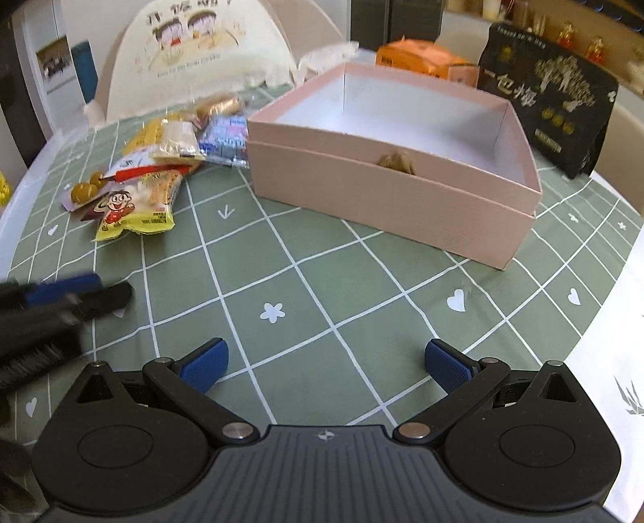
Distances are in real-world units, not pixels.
Operator: How long would a straight line from point (160, 374) to point (166, 65) be?
Robot: That's roughly 543mm.
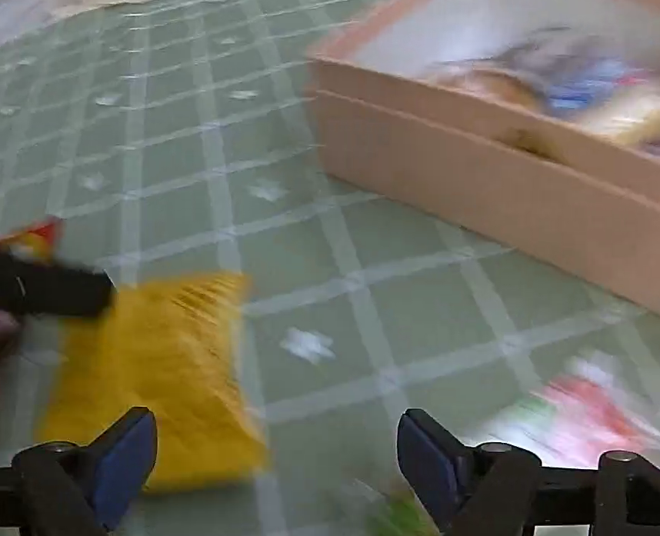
Operator: How long would a straight line from point (142, 80) to point (391, 391) be?
Robot: That's roughly 307mm.
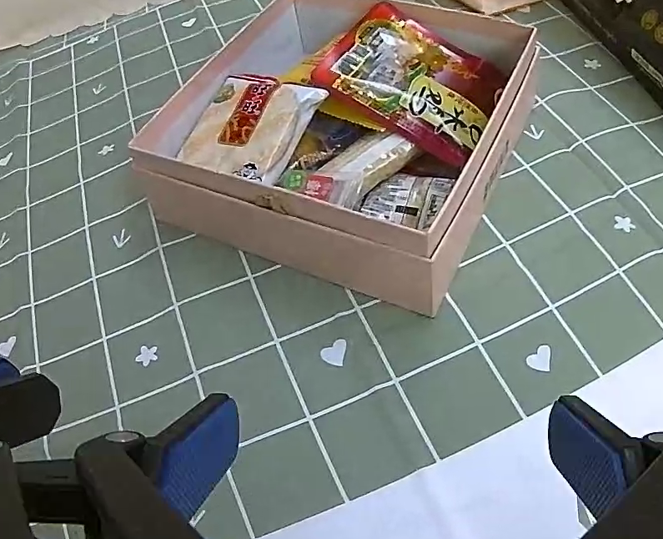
Operator: How long would a straight line from point (326, 148) to point (83, 106) be?
Robot: That's roughly 253mm.
